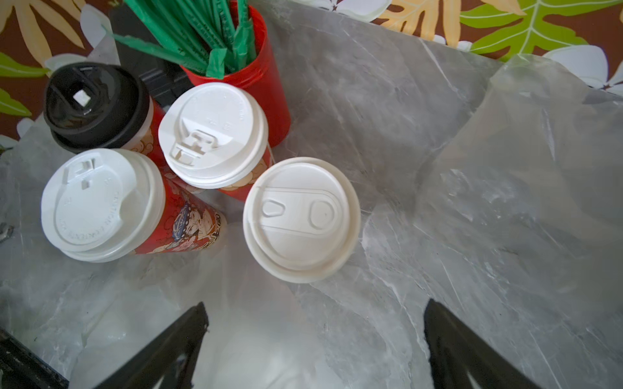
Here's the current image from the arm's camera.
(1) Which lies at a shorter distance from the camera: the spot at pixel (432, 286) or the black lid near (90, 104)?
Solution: black lid near (90, 104)
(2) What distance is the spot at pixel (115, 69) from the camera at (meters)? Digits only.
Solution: 0.198
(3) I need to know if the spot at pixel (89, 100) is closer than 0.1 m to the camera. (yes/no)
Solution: no
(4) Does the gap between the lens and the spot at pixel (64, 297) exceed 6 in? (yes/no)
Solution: yes
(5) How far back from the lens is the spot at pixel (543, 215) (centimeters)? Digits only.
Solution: 25.0
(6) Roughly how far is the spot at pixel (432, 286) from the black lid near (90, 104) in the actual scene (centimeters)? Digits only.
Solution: 42.2
